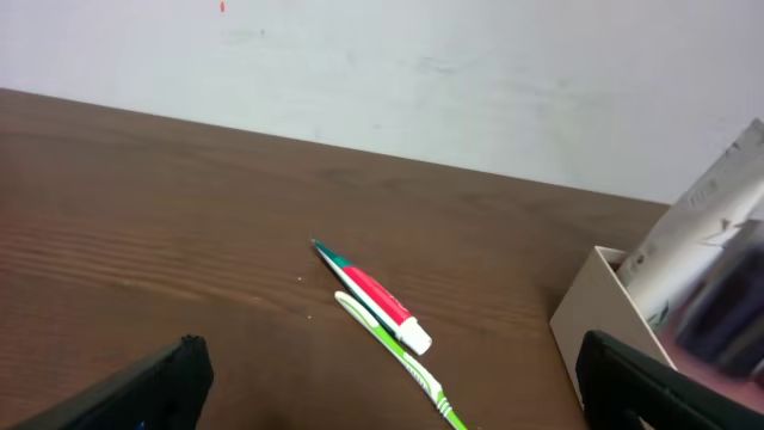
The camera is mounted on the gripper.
<question>Am I to the right of the green toothbrush, meaning I should slide left?</question>
<answer>No.</answer>
<question>Can you tell me the distance from the gripper's fingers to the red-green toothpaste?</question>
<answer>I'd put it at 222 millimetres.</answer>
<question>Compute the depth of the green toothbrush in camera coordinates.</question>
<answer>274 millimetres or so.</answer>
<question>Which way, up or down in the wrist camera picture, should the jaws move so they point straight at the green toothbrush?</question>
<answer>Down in the wrist-cam view.</answer>
